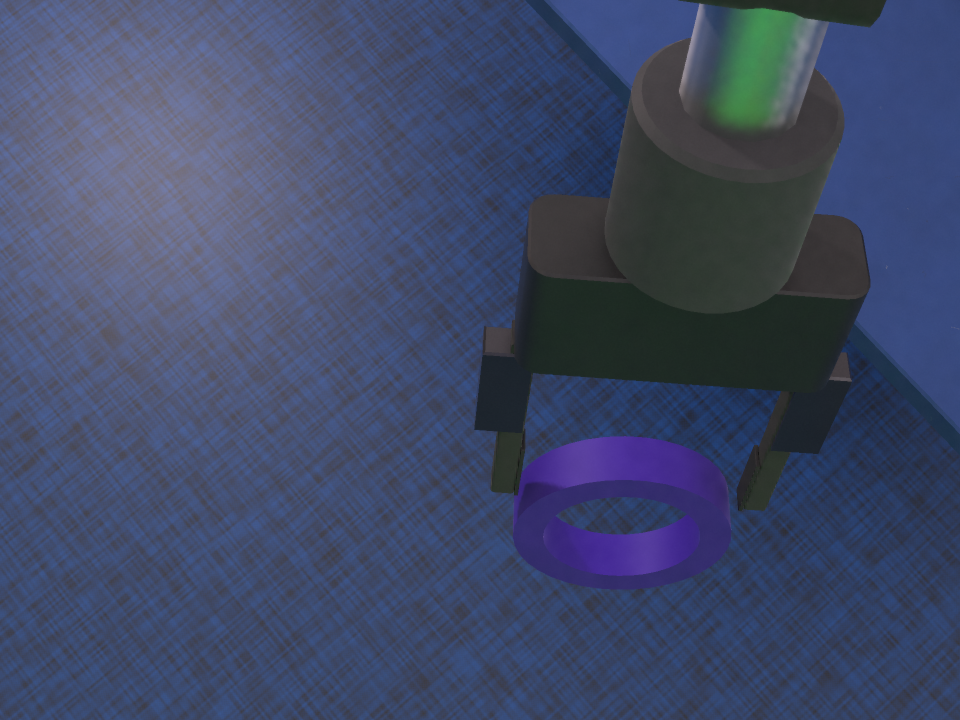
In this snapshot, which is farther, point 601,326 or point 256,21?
point 256,21

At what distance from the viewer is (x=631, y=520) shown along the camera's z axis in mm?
1508

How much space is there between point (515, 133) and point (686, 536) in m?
0.980

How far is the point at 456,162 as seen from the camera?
1.609m

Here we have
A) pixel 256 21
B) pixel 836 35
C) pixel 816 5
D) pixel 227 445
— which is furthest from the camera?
pixel 256 21

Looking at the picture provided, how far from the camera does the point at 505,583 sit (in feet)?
4.895

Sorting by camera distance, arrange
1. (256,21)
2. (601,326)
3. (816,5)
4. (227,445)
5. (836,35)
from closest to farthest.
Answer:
(816,5), (601,326), (836,35), (227,445), (256,21)

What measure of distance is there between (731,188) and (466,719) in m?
1.094

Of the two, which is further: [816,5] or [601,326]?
[601,326]

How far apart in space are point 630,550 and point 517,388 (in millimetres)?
164

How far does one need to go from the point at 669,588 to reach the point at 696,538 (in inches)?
32.25

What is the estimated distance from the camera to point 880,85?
94.6 cm

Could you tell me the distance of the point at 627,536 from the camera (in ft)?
2.385

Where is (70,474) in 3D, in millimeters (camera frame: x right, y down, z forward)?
(-443, 124, 1523)

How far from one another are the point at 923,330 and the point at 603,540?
306 millimetres

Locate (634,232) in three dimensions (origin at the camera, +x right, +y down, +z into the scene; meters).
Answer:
(0.054, -0.045, 0.495)

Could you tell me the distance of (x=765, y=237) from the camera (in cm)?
47.6

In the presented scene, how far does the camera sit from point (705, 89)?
452 millimetres

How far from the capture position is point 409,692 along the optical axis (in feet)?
4.806

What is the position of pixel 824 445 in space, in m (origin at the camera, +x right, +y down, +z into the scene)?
(0.374, 0.093, 1.526)

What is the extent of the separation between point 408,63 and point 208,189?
27.4 cm

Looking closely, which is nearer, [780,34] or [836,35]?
[780,34]

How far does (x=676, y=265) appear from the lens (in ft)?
1.609
